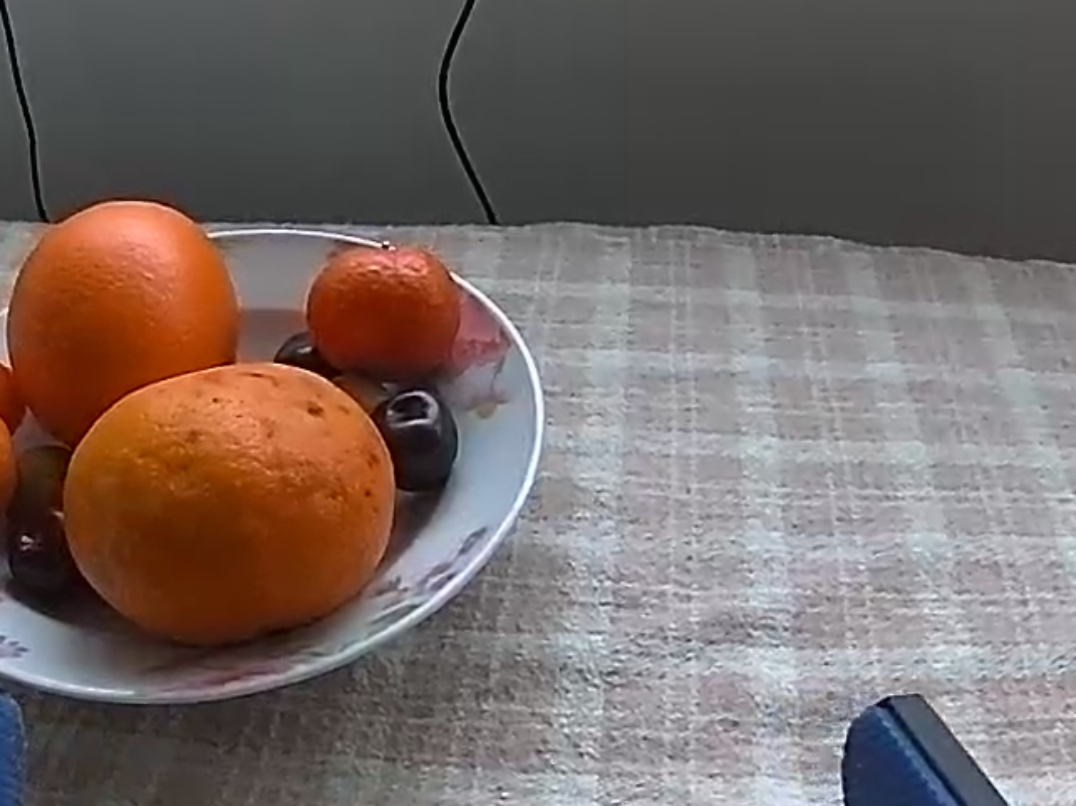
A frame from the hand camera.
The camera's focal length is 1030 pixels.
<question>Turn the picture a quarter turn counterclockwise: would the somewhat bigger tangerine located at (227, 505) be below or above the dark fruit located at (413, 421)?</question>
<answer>Below.</answer>
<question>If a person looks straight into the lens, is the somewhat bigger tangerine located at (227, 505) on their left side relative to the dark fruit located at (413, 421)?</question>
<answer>No.</answer>
